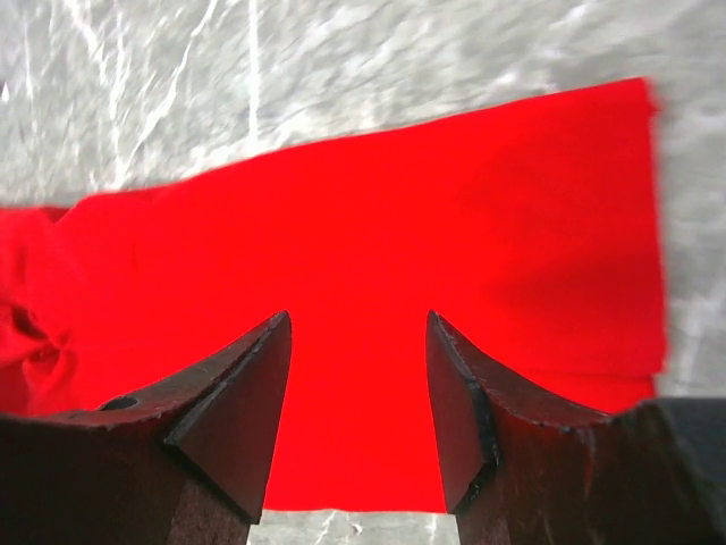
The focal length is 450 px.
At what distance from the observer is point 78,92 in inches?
11.46

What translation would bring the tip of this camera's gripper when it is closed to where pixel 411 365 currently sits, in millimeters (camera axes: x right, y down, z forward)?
(26, 31, 85)

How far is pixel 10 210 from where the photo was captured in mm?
304

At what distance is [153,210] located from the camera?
0.877ft

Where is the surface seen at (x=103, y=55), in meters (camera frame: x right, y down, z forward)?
(-0.170, -0.136, 0.279)

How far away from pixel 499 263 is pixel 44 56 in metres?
0.33

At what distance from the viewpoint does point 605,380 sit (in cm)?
20.2

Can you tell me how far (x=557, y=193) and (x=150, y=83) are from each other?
0.799ft

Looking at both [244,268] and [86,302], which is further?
[86,302]

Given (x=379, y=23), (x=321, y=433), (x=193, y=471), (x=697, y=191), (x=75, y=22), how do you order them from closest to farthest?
(x=193, y=471) → (x=697, y=191) → (x=379, y=23) → (x=321, y=433) → (x=75, y=22)

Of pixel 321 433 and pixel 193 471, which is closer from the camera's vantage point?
pixel 193 471

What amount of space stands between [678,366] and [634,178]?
85 mm

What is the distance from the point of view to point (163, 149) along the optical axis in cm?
27.4

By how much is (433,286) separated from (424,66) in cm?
10.7

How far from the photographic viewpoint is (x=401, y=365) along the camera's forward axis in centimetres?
23.6

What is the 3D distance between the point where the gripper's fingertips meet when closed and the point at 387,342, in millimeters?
91

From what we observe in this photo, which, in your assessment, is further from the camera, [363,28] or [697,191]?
[363,28]

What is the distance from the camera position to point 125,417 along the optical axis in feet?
0.21

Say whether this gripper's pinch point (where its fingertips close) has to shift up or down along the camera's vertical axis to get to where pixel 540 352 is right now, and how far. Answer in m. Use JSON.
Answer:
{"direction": "down", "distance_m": 0.020}

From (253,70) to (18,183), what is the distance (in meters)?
0.22

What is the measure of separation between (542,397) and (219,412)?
0.192 feet

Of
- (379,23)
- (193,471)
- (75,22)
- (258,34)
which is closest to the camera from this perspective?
(193,471)

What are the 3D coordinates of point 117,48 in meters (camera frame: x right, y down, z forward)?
(-0.159, -0.138, 0.274)

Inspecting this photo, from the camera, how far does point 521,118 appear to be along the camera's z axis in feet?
0.65

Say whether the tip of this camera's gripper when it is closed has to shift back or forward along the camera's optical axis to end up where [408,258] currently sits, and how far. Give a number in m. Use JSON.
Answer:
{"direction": "forward", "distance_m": 0.079}

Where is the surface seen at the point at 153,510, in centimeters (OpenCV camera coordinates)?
(-3.1, 3.4, 6.3)

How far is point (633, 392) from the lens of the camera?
0.20 m
